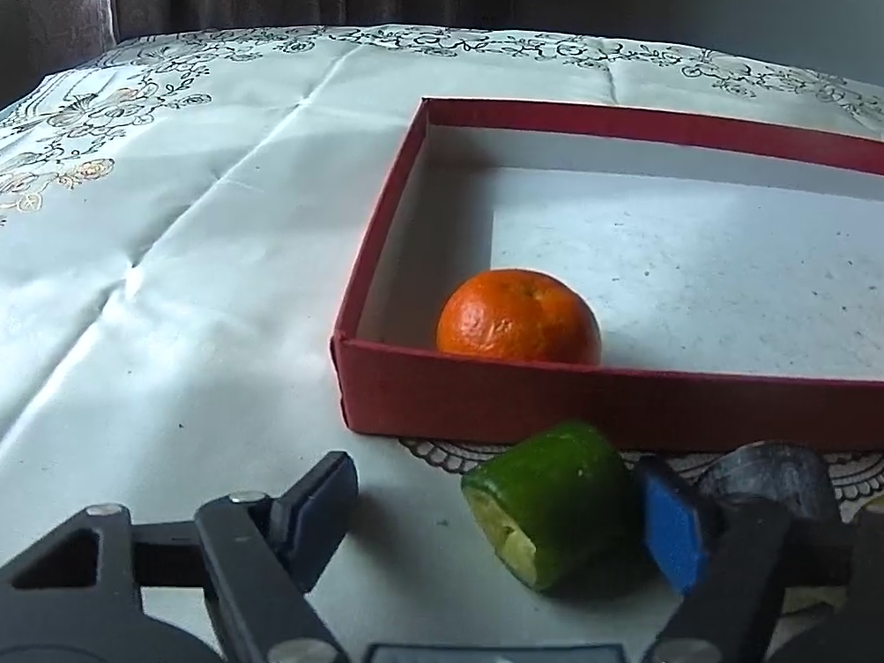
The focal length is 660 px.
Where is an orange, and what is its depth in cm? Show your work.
Pixel: (507, 313)
Opposite edges: (442, 310), (594, 319)
Size in the image = √((594 - 442)² + (319 - 310)²) = 152 px
Real size ≈ 4.1 cm
Depth = focal length × real size / size in the image = 660 × 4.1 / 152 = 17.8 cm
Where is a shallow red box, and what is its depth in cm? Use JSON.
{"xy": [757, 273], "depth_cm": 25.6}
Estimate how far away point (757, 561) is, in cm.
7.9
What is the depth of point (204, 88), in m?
0.427
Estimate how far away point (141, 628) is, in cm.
6.0
